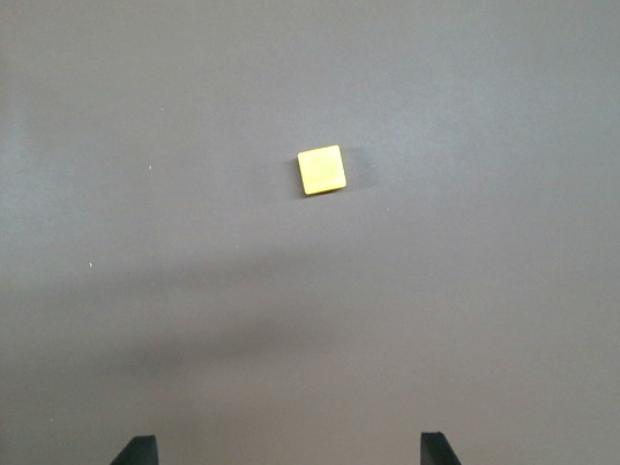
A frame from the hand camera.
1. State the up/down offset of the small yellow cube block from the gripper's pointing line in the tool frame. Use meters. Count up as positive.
0.145
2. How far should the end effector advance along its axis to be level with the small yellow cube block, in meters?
0.384
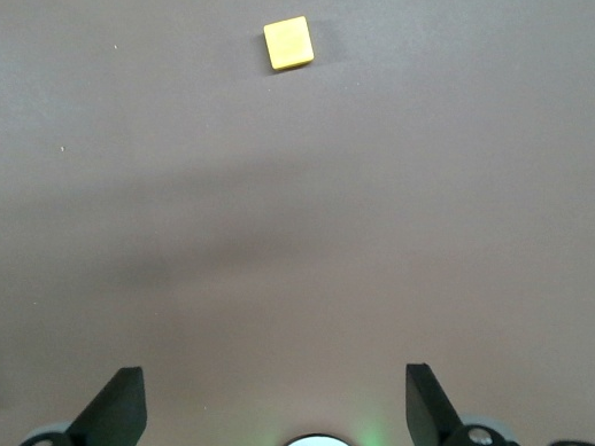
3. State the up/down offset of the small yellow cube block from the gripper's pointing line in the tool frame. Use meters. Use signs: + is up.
0.219
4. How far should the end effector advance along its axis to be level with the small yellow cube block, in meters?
0.378
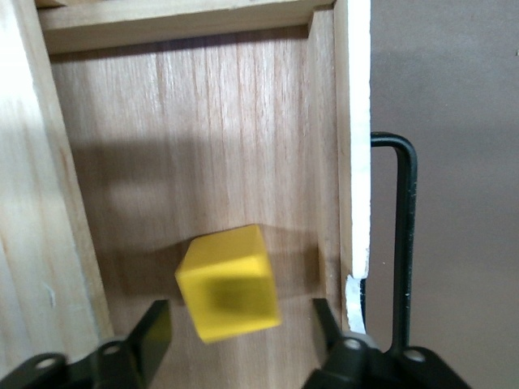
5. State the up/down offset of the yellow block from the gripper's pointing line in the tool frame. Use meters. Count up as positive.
0.019
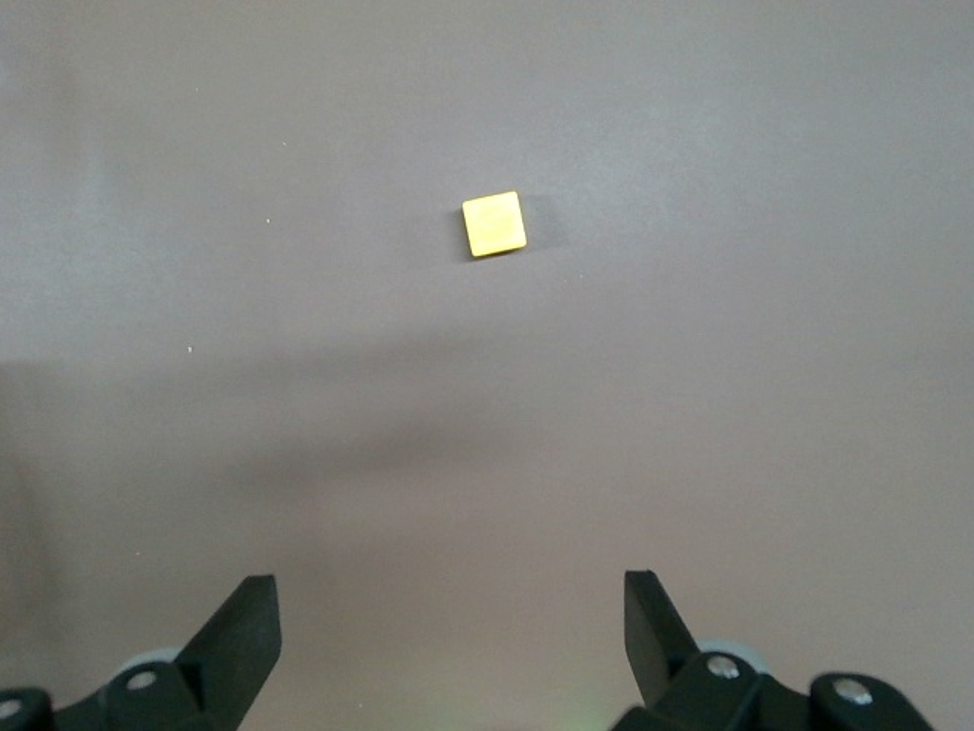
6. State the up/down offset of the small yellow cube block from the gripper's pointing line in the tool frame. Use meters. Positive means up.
0.145
